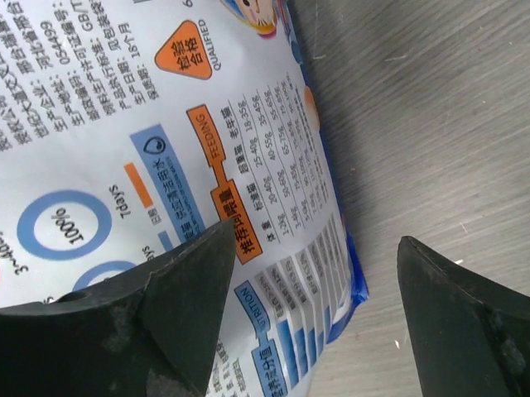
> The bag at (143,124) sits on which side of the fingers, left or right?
left
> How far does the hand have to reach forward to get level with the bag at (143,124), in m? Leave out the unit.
0.019
